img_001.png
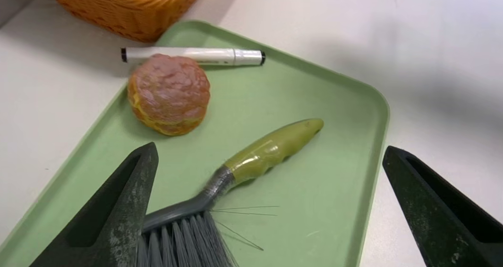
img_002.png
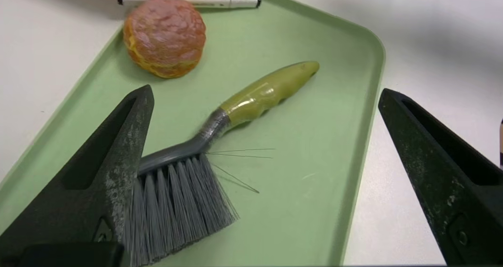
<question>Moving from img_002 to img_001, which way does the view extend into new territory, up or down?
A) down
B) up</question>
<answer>B</answer>
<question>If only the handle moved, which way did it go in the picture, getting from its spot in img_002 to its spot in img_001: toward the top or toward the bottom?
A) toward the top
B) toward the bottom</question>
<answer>B</answer>
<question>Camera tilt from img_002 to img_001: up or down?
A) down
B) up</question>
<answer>B</answer>
